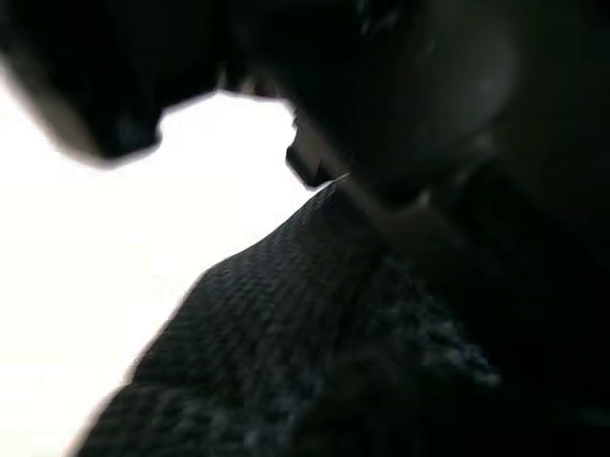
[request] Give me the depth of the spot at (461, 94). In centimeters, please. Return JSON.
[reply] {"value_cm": 5.1}
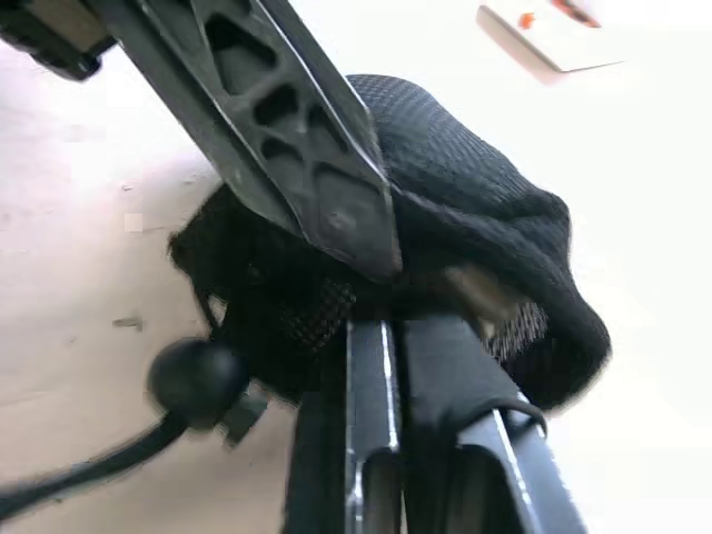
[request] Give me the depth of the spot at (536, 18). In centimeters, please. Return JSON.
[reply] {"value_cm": 29.2}
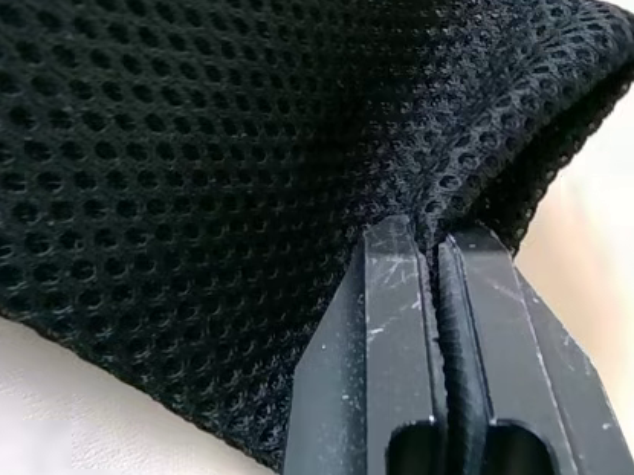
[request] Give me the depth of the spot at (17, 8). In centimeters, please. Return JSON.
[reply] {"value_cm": 7.3}
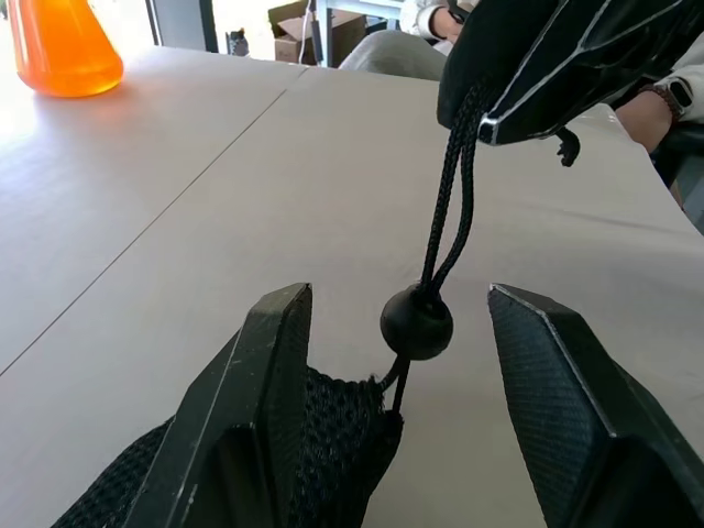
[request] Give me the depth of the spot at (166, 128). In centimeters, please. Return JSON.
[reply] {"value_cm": 38.7}
